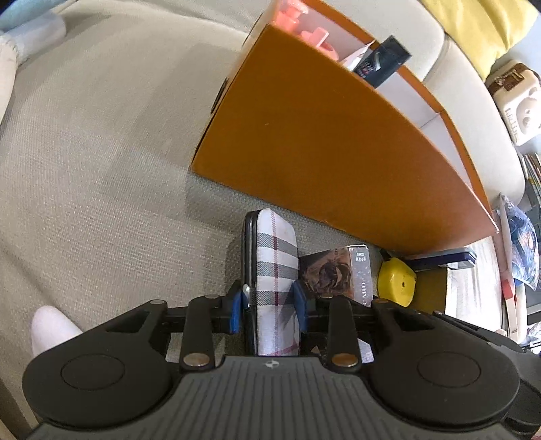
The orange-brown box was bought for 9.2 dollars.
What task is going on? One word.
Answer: Grasping
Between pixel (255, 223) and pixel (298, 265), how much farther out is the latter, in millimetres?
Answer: 23
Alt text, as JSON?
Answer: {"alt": "A black gripper at a checked item with a dark edge, near an open orange-brown box on grey fabric"}
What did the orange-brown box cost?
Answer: 9.2 dollars
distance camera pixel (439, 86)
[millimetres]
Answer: 406
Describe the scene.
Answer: A black two-fingered gripper reaches towards a checked item with a dark edge, lying on grey fabric with a stitched border. An open orange-brown box holding pink and dark items stands behind it, with more clutter to the right.
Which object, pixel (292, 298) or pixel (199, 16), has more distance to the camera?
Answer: pixel (199, 16)
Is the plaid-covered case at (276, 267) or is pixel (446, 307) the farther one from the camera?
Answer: pixel (446, 307)
